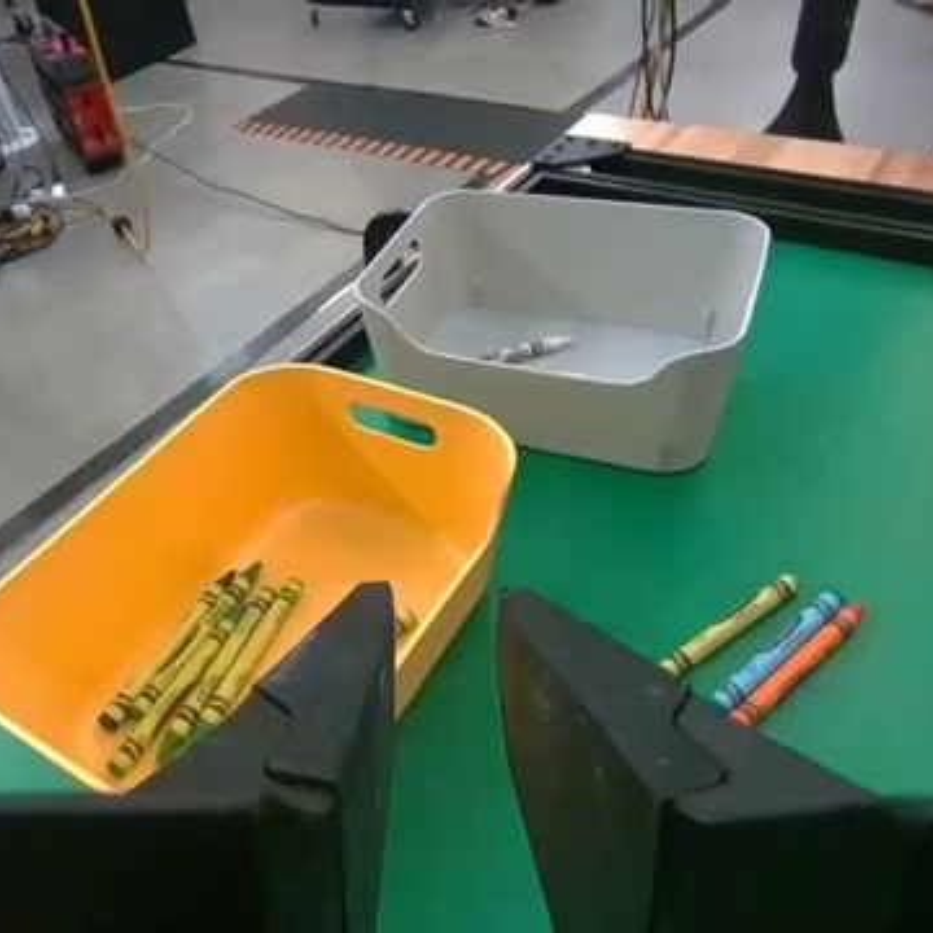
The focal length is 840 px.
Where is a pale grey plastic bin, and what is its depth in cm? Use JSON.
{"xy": [625, 276], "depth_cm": 49.8}
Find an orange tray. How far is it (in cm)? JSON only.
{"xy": [278, 483], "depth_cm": 42.3}
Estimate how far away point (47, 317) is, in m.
2.359
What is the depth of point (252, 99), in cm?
344.6
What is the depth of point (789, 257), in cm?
56.4
